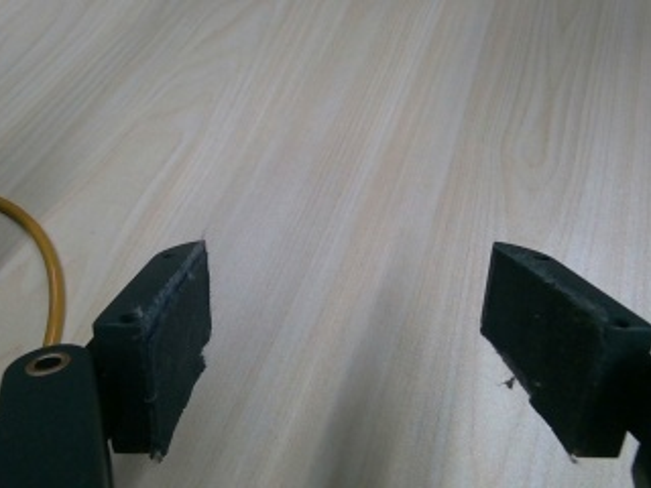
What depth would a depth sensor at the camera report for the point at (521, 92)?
22.1 centimeters
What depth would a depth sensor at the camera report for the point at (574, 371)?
7.6 centimeters
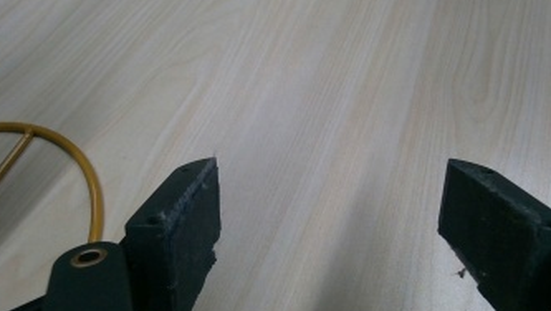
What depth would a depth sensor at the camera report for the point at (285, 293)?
14.8 centimeters
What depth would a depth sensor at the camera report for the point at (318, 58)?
21.8 centimeters
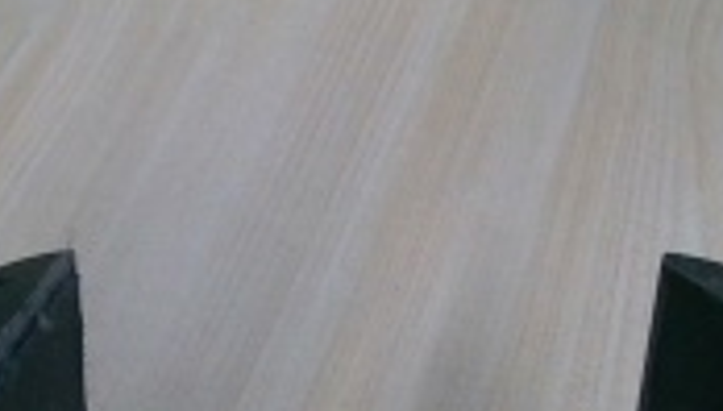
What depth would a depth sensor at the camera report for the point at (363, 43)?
20.4 centimeters
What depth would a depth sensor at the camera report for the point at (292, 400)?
15.7 centimeters
